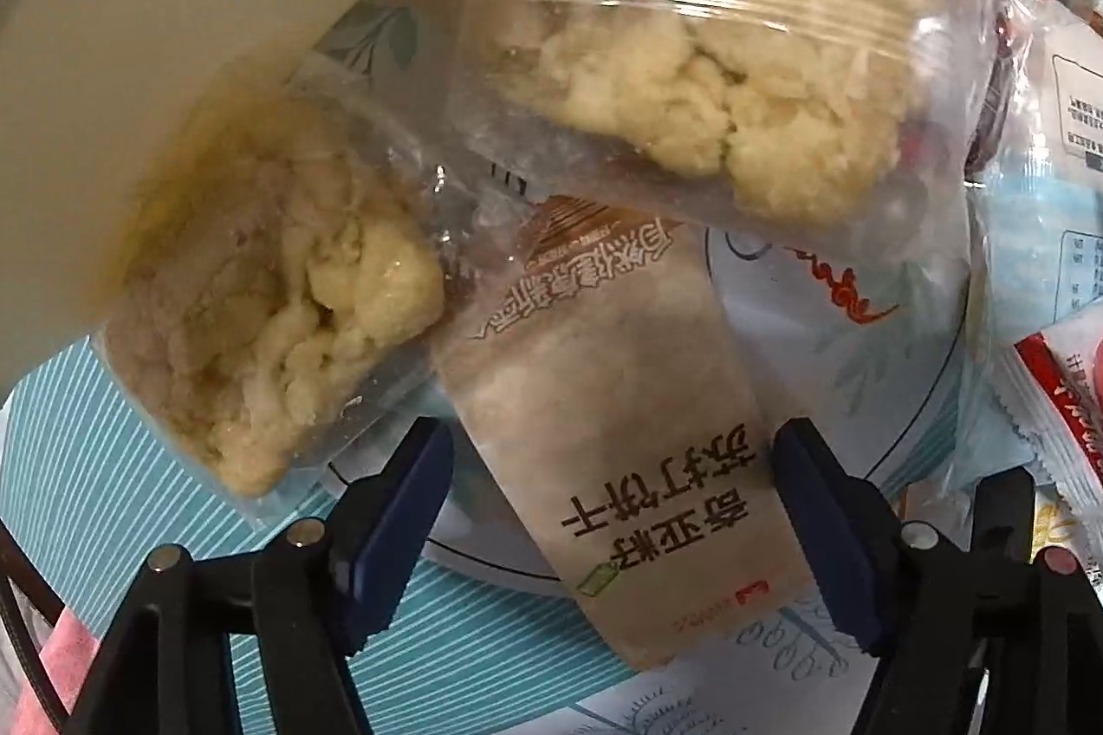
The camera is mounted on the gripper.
Prompt: Estimate the distance from the camera to the tan soda-cracker packet.
Response: 9.0 cm.

Prompt: What's the grasp width for the tan soda-cracker packet?
Response: 4.9 cm.

